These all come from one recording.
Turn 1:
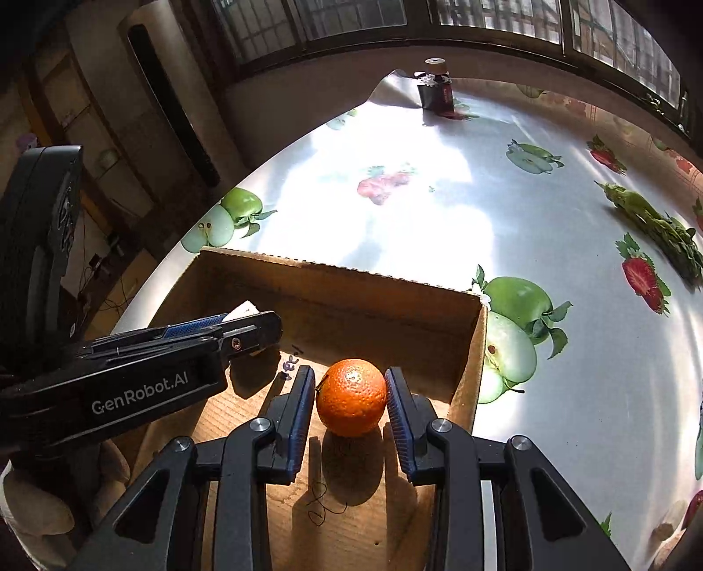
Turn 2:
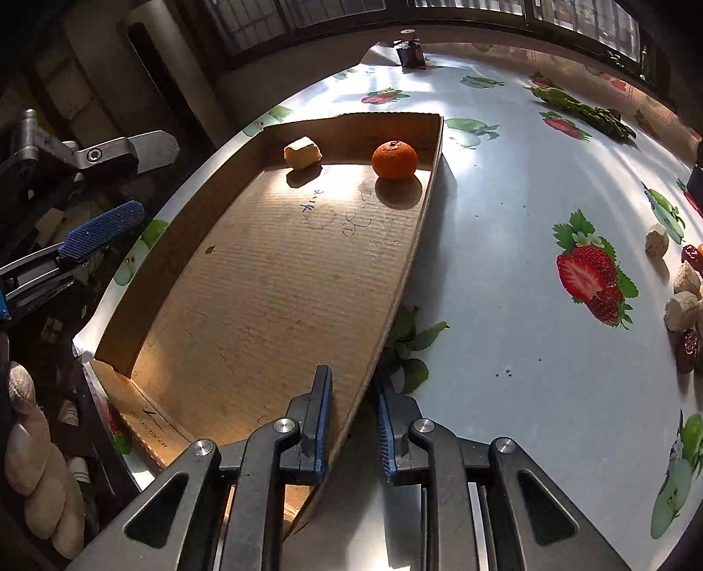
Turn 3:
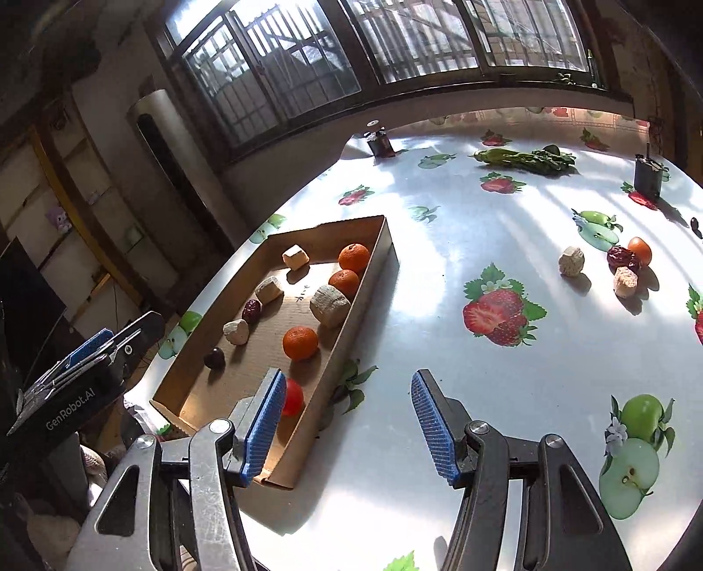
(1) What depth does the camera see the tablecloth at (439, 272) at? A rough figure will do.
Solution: Its depth is about 262 mm.
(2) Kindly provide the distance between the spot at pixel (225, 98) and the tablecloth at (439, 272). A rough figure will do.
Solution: ~2201 mm
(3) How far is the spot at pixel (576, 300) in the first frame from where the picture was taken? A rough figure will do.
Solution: Depth: 136 mm.
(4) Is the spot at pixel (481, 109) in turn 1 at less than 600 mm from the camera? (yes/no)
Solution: yes
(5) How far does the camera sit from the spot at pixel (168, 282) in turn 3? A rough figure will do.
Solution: The camera is 1687 mm from the spot at pixel (168, 282) in turn 3.
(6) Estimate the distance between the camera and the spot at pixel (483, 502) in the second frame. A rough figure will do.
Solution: About 57 mm from the camera.
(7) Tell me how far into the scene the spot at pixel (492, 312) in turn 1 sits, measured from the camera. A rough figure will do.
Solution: Roughly 149 mm from the viewpoint.
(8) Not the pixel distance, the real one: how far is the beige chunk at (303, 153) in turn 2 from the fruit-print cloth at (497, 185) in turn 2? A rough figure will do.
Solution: roughly 169 mm
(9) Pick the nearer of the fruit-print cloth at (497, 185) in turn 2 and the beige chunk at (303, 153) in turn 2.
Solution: Closer: the fruit-print cloth
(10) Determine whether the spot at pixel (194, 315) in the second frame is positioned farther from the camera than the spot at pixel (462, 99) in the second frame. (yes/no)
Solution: no
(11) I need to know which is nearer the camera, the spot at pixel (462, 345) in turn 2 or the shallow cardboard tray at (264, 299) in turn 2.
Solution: The nearer one is the spot at pixel (462, 345) in turn 2.
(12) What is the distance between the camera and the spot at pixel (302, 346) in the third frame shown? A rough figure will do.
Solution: The spot at pixel (302, 346) in the third frame shown sits about 231 mm away.
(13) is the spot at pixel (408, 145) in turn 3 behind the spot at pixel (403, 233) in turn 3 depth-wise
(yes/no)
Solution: yes
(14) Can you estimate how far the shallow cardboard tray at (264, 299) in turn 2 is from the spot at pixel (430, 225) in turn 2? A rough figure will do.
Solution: They're about 118 mm apart.
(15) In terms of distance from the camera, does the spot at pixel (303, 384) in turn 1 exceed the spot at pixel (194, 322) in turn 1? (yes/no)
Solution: no
